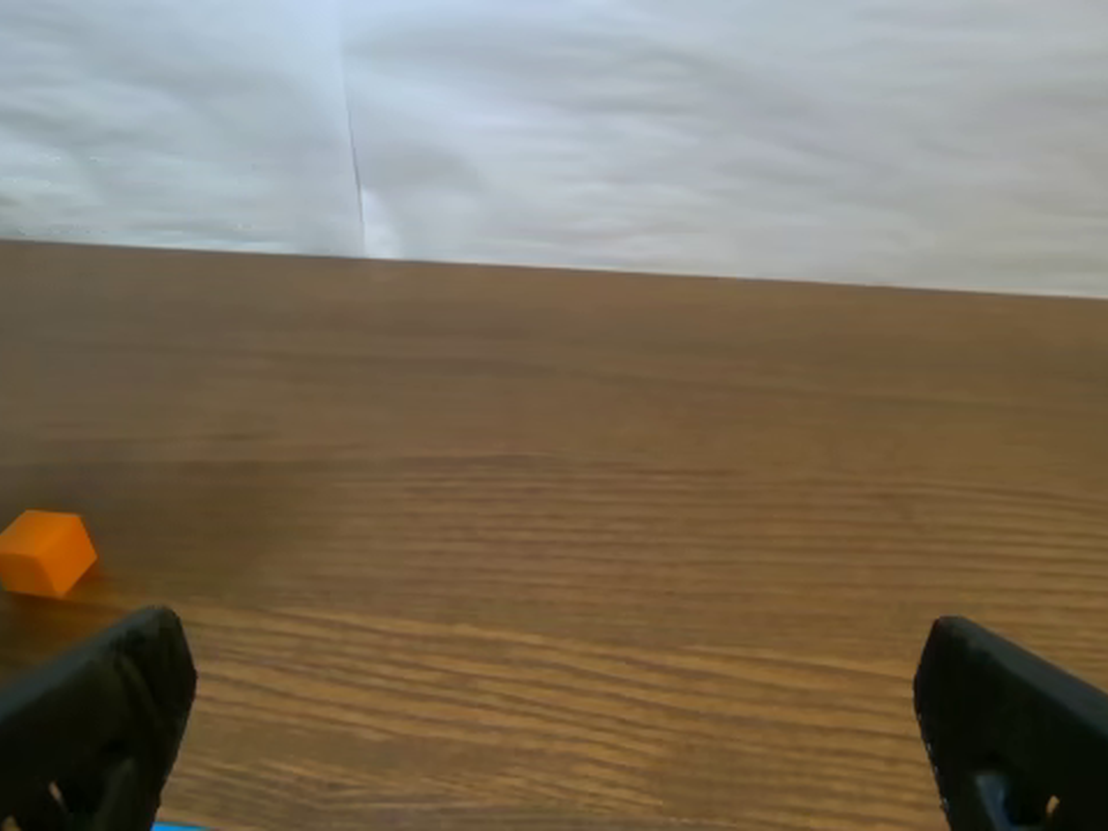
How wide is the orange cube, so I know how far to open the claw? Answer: Just about 4.4 centimeters.
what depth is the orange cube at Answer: The orange cube sits about 31.9 centimeters away.
